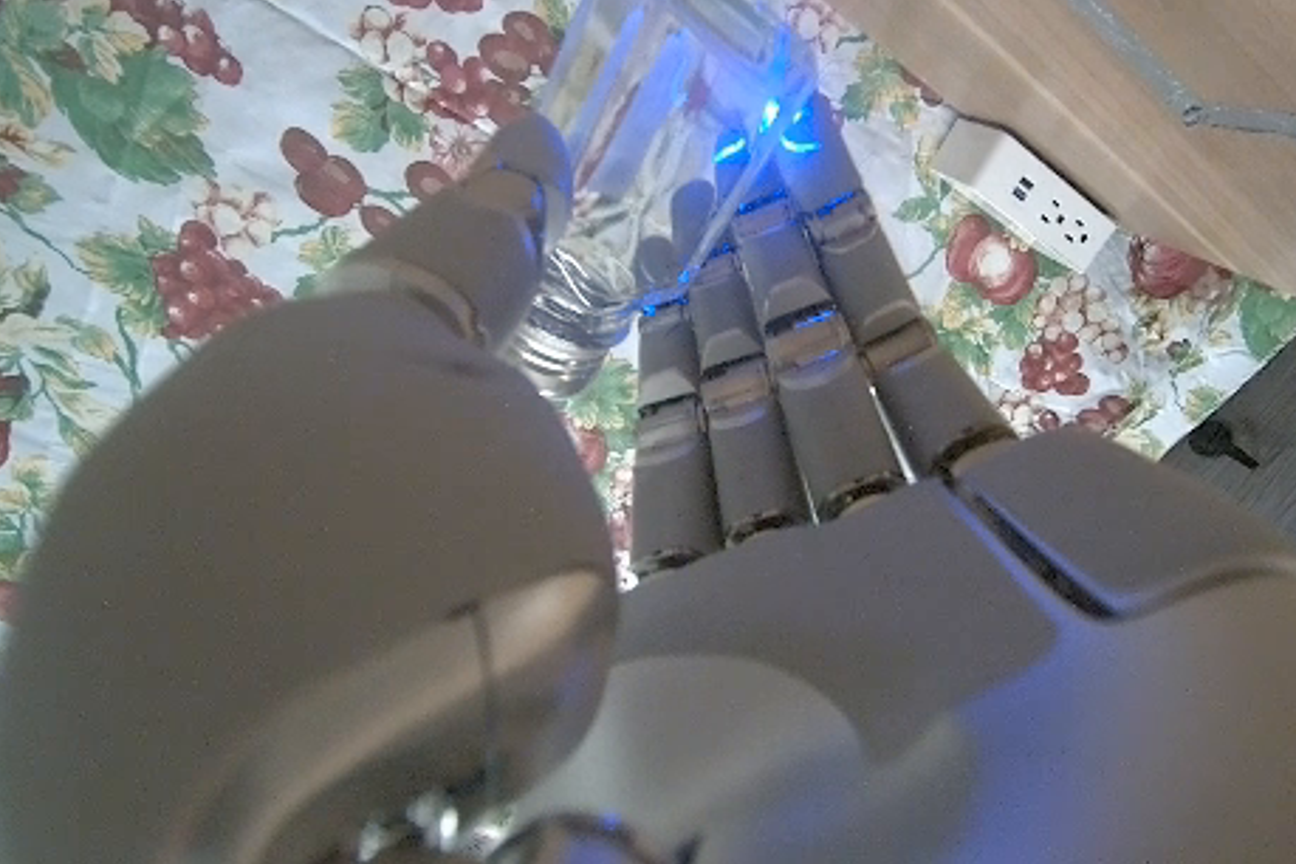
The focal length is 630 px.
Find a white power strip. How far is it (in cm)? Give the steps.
Pixel: (986, 162)
Opposite edges: (949, 134), (1097, 250)
Size in the image = sqrt((1097 - 949)**2 + (250 - 134)**2) = 188 px
Real size ~ 14.8 cm
Distance = focal length * real size / size in the image = 630 * 14.8 / 188 = 49.6 cm
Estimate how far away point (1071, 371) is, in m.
0.591
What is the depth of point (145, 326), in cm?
44.4
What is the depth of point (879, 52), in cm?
48.5
